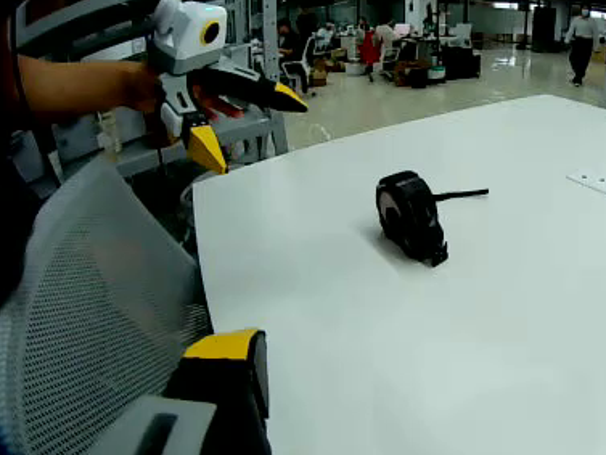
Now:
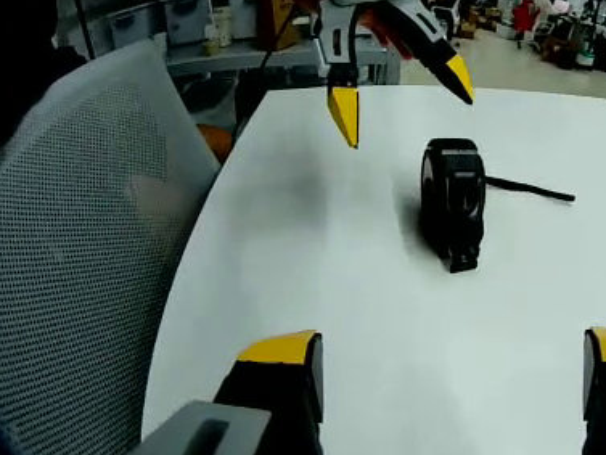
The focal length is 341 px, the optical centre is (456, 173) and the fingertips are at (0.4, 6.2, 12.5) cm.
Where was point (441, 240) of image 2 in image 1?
[416, 247]
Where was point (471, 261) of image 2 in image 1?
[444, 253]
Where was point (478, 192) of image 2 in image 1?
[431, 204]
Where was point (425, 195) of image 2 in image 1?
[387, 222]
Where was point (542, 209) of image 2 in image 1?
[468, 207]
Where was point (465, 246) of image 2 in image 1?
[435, 245]
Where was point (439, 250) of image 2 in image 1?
[417, 255]
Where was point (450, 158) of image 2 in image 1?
[405, 186]
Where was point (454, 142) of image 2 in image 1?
[400, 175]
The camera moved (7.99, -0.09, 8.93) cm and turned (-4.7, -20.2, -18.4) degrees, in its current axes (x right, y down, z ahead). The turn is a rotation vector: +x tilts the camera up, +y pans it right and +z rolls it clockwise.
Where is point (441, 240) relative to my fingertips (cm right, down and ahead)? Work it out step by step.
Match in image 1: (416, 247)
Lens distortion: small
Corrected for the turn = (416, 247) rotated by (4.7, 20.2, 18.4) degrees = (518, 222)
Disparity in x = 518 - 441 = 77 px
Pixels from centre = 518 - 456 = 62 px
Depth = (focal length * move right - pixels from centre * move ahead) / disparity = (341 * 7.99 - 62 * 8.93) / 77 = (2724.59 - 553.66) / 77 = 2170.93 / 77 = 28.2 cm
Right of the camera = (x - centre x) * depth / focal length = (441 - 456) * 28.2 / 341 = -1.2 cm
Down from the camera = (y - centre y) * depth / focal length = (240 - 173) * 28.2 / 341 = 5.5 cm
Offset = (right, down, depth) - fingertips = (-1.2, 5.5, 28.2) - (0.4, 6.2, 12.5) = (-1.6, -0.7, 15.7) cm
Would the fingertips close on that exact spot? no
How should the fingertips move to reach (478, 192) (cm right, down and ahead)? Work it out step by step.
Match in image 1: (431, 204)
Lens distortion: small
Corrected for the turn = (431, 204) rotated by (4.7, 20.2, 18.4) degrees = (547, 187)
Disparity in x = 547 - 478 = 69 px
Pixels from centre = 547 - 456 = 91 px
Depth = (focal length * move right - pixels from centre * move ahead) / disparity = (341 * 7.99 - 91 * 8.93) / 69 = (2724.59 - 812.63) / 69 = 1911.96 / 69 = 27.7 cm
Right of the camera = (x - centre x) * depth / focal length = (478 - 456) * 27.7 / 341 = 1.8 cm
Down from the camera = (y - centre y) * depth / focal length = (192 - 173) * 27.7 / 341 = 1.5 cm
Offset = (right, down, depth) - fingertips = (1.8, 1.5, 27.7) - (0.4, 6.2, 12.5) = (1.4, -4.7, 15.2) cm
Would the fingertips close on that exact spot? no
